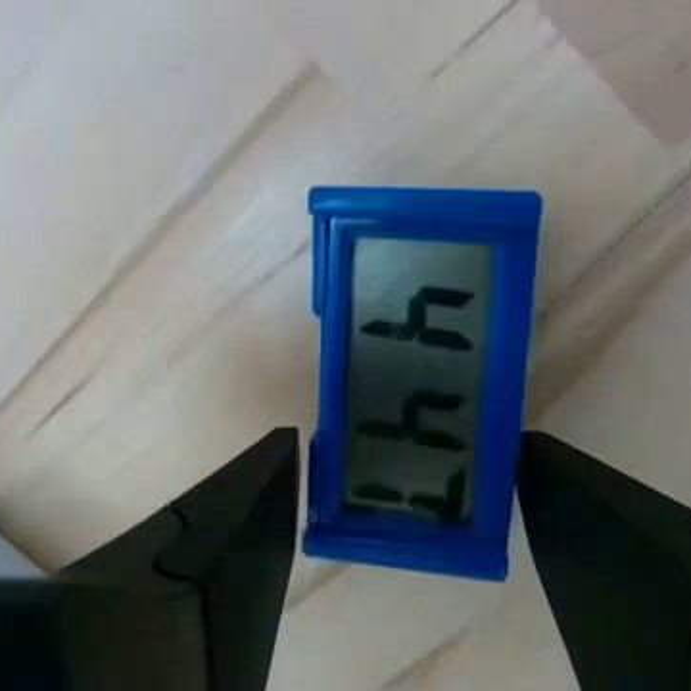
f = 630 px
For the tool tip to get to the blue clock located at (x=425, y=252), move it 0 centimeters to the right, 4 centimeters up and 0 centimeters back.
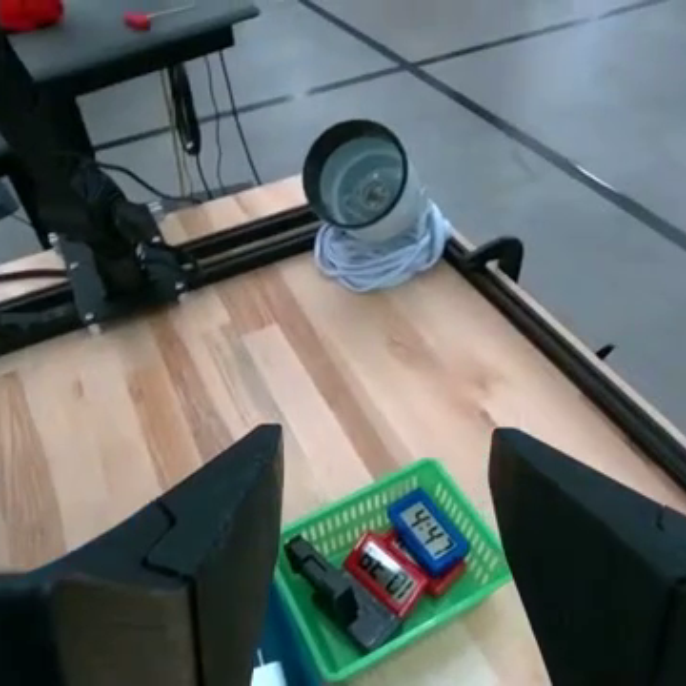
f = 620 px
For the tool tip to get to the green tray located at (x=336, y=524), move it 1 centimeter to the left, 24 centimeters down and 31 centimeters forward.
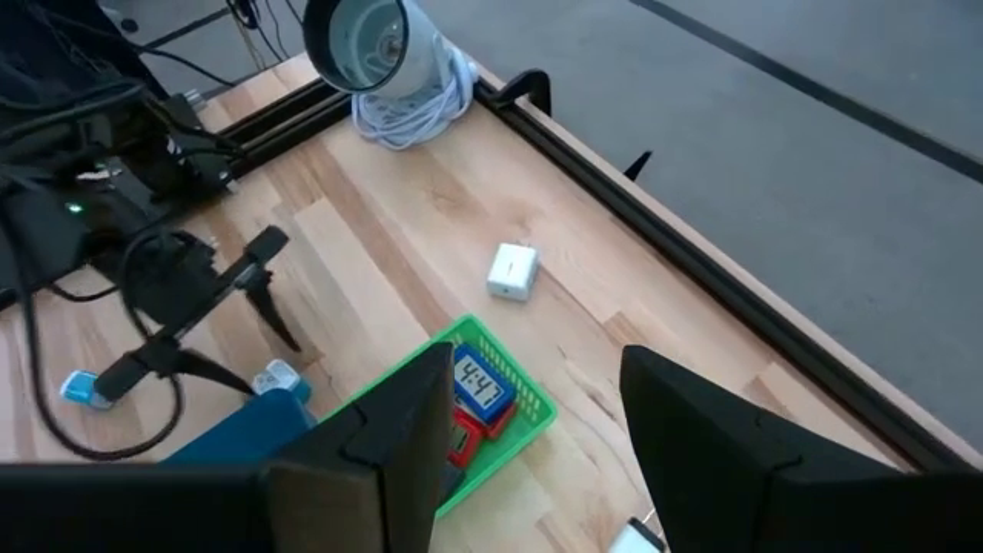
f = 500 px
For the tool tip to get to the blue clock located at (x=483, y=389), move it 2 centimeters to the left, 17 centimeters down and 26 centimeters forward.
